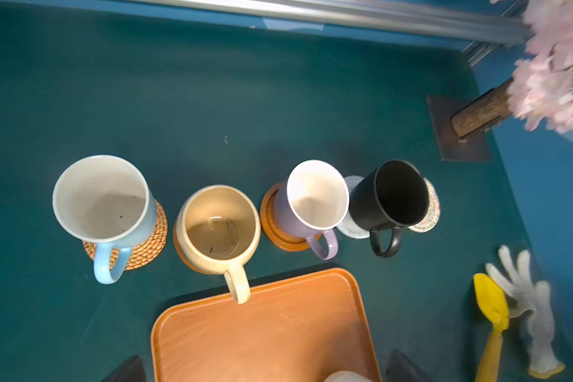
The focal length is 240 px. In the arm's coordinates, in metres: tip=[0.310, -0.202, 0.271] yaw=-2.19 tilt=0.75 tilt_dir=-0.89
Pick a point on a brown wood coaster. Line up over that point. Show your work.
Brown wood coaster: pixel (146, 251)
Where the gripper would land: (220, 297)
Offset right in the picture ≈ -0.099 m
Offset up in the picture ≈ 0.057 m
Picture right, in the arm's axes = (cos(yaw), sin(yaw)) = (cos(-2.19), sin(-2.19)) = (-0.580, -0.814)
Picture up, in the arm's axes = (-sin(yaw), cos(yaw)) = (0.814, -0.580)
Move = offset right × picture right + offset up × picture up = -0.099 × (-0.580, -0.814) + 0.057 × (0.814, -0.580) = (0.104, 0.048) m
Target = tip + move = (0.310, -0.202) + (0.104, 0.048) = (0.414, -0.154) m
Distance to move = √(0.104² + 0.048²) = 0.115 m
Already lined up (within 0.02 m)? 0.115 ≥ 0.02, so no
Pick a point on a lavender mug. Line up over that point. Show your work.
Lavender mug: pixel (324, 192)
Where the gripper would land: (220, 297)
Offset right in the picture ≈ 0.136 m
Offset up in the picture ≈ 0.134 m
Picture right, in the arm's axes = (cos(yaw), sin(yaw)) = (cos(-2.19), sin(-2.19)) = (-0.580, -0.814)
Picture up, in the arm's axes = (-sin(yaw), cos(yaw)) = (0.814, -0.580)
Move = offset right × picture right + offset up × picture up = 0.136 × (-0.580, -0.814) + 0.134 × (0.814, -0.580) = (0.030, -0.188) m
Target = tip + move = (0.310, -0.202) + (0.030, -0.188) = (0.340, -0.390) m
Distance to move = √(0.030² + (-0.188)²) = 0.190 m
Already lined up (within 0.02 m)? 0.190 ≥ 0.02, so no
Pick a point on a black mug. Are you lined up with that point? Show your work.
Black mug: pixel (386, 189)
Where the gripper would land: (220, 297)
Offset right in the picture ≈ 0.247 m
Offset up in the picture ≈ 0.149 m
Picture right, in the arm's axes = (cos(yaw), sin(yaw)) = (cos(-2.19), sin(-2.19)) = (-0.580, -0.814)
Picture up, in the arm's axes = (-sin(yaw), cos(yaw)) = (0.814, -0.580)
Move = offset right × picture right + offset up × picture up = 0.247 × (-0.580, -0.814) + 0.149 × (0.814, -0.580) = (-0.022, -0.287) m
Target = tip + move = (0.310, -0.202) + (-0.022, -0.287) = (0.288, -0.489) m
Distance to move = √((-0.022)² + (-0.287)²) = 0.288 m
Lined up (within 0.02 m)? 0.288 ≥ 0.02, so no
